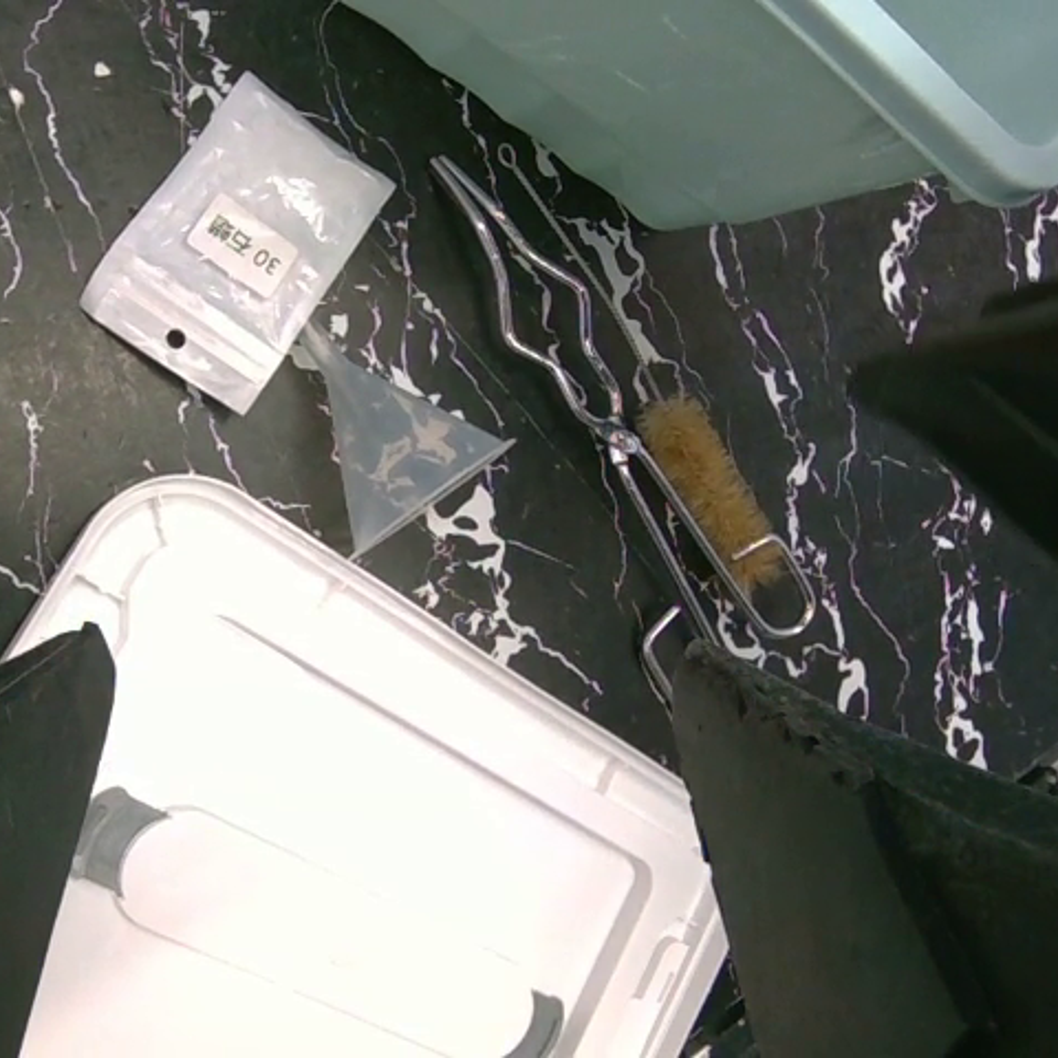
(1) Suppose the wrist-camera picture is spun 180 degrees. Of the white lid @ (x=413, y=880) or the white packet @ (x=232, y=252), which ends up closer to the image's bottom?
A) the white lid
B) the white packet
Solution: B
(2) A vertical line starts at the photo's centre and slides sideways. To cross the teal bin @ (x=730, y=109) before reaching a side edge, which way should it slide, left or right?
A) right
B) left
Solution: A
(3) Pushing it toward the image centre, which direction does the white packet @ (x=232, y=252) go: left or right?
A) left
B) right
Solution: B
(4) If you edit the photo so the white lid and the white packet @ (x=232, y=252) trade places, would the white lid then be on the right or left of the white packet @ (x=232, y=252)?
A) left
B) right
Solution: A
(5) Reading the picture downward from its upper edge, which comes last, the white lid or the white packet @ (x=232, y=252)?
A) the white lid
B) the white packet
Solution: A
